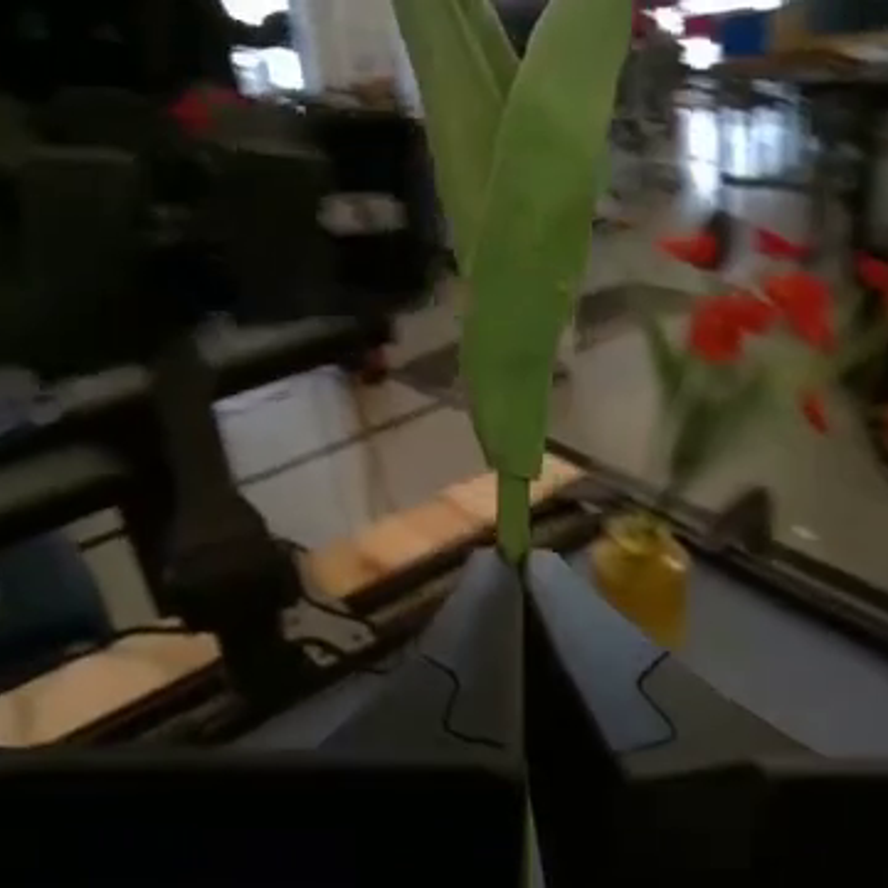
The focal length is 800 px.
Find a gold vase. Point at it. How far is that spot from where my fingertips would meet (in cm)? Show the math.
Where the fingertips would meet: pixel (519, 585), depth: about 10.9 cm
Gold vase: pixel (640, 556), depth: about 58.9 cm
Ahead = object depth - fingertip depth = 58.9 - 10.9 = 48.0 cm
Right of the fingertips: about 13.5 cm
Down from the fingertips: about 6.1 cm
Total distance = sqrt(ahead^2 + right^2 + down^2) = sqrt(48.0^2 + 13.5^2 + 6.1^2) = 50.2 cm
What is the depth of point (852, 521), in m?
2.179
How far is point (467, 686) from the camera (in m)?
0.068
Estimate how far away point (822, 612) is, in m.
0.620
